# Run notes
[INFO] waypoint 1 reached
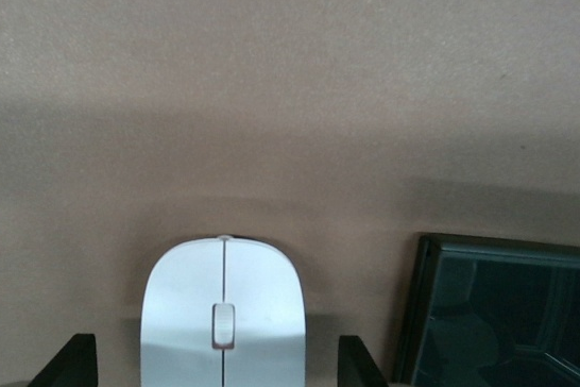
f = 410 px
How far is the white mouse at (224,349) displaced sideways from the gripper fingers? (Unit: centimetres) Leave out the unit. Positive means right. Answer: +0.4
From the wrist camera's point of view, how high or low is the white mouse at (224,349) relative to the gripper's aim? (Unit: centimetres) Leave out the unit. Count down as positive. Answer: -1.8
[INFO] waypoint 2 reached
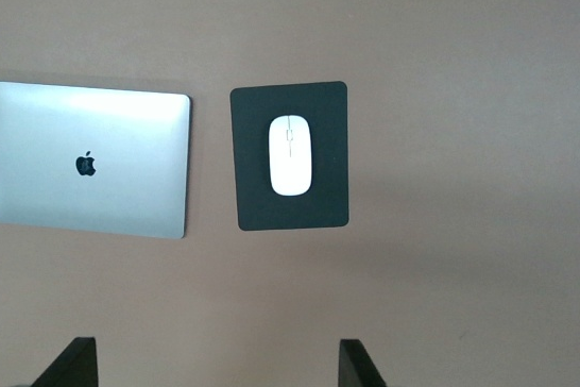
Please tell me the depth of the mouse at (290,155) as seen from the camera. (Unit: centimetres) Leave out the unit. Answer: 57.4
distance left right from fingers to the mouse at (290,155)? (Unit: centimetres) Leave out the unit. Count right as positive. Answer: +7.5
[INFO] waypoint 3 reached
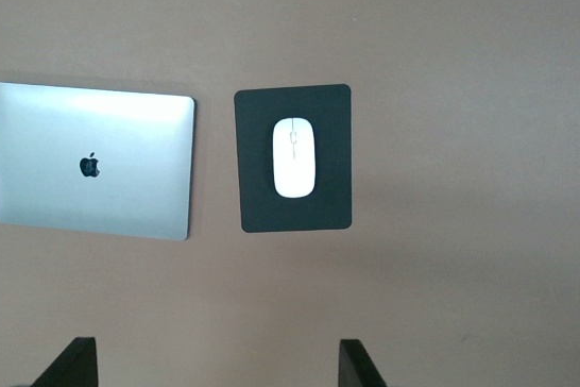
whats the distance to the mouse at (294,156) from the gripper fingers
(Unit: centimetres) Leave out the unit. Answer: 43.9
